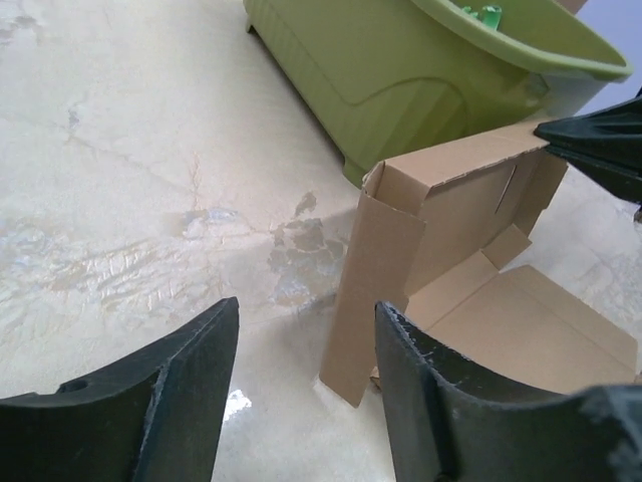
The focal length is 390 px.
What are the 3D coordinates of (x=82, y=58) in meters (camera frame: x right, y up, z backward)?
(-0.211, 0.160, -0.334)

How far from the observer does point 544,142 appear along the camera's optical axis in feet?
0.886

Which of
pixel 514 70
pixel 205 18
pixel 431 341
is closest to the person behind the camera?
pixel 431 341

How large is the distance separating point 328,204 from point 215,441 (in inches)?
9.71

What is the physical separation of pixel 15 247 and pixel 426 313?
0.906 feet

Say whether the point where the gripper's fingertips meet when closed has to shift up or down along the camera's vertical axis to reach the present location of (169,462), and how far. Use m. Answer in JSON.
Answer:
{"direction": "down", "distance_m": 0.022}

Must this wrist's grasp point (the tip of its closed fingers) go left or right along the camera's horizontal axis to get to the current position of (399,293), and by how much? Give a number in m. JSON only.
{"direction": "right", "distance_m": 0.044}

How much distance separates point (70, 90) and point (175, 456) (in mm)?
326

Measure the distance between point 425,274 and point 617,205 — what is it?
1.536 ft

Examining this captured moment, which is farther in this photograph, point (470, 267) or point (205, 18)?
point (205, 18)

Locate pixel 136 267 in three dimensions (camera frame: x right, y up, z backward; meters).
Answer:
(-0.118, -0.014, -0.240)

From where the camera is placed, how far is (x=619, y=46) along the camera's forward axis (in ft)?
1.970

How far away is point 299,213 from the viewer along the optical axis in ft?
1.055

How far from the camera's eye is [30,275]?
21.4 centimetres

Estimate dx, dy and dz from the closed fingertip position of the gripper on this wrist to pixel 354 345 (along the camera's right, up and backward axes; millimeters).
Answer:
(23, -33, -71)

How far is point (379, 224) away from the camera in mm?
185

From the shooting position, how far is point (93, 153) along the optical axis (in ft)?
0.915

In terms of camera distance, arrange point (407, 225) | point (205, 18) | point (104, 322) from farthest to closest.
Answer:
point (205, 18), point (104, 322), point (407, 225)

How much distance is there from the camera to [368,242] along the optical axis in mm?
190

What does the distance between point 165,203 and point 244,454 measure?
173 mm

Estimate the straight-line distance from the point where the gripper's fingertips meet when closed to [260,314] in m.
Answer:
0.113

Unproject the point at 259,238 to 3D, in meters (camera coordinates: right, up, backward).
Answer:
(-0.050, 0.004, -0.290)

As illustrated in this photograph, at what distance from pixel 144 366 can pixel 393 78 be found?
270mm

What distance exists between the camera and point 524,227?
396 mm

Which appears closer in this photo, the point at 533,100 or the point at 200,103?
the point at 533,100

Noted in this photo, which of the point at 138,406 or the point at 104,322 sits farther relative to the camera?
the point at 104,322

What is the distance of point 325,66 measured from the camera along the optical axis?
1.126 ft
